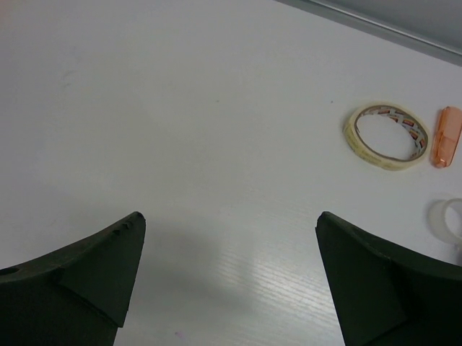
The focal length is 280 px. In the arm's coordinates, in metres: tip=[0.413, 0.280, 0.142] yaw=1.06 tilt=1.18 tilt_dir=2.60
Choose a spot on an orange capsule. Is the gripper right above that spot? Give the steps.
Orange capsule: at (450, 122)
Going straight down, the gripper lands at: (221, 246)
Gap right in the image ≈ 0.285 m
Gap up in the image ≈ 0.150 m
Image right, in the arm's axes = (cos(yaw), sin(yaw)) = (cos(1.06), sin(1.06)) = (0.489, 0.872)
Image up, in the arm's axes = (-sin(yaw), cos(yaw)) = (-0.872, 0.489)
Move = gap right × image right + gap up × image up = 0.285 × (0.489, 0.872) + 0.150 × (-0.872, 0.489) = (0.009, 0.322) m
New position = tip + move = (0.413, 0.280) + (0.009, 0.322) = (0.422, 0.602) m
Distance to move = √(0.009² + 0.322²) = 0.322 m
Lined up (within 0.02 m)? 0.322 ≥ 0.02, so no
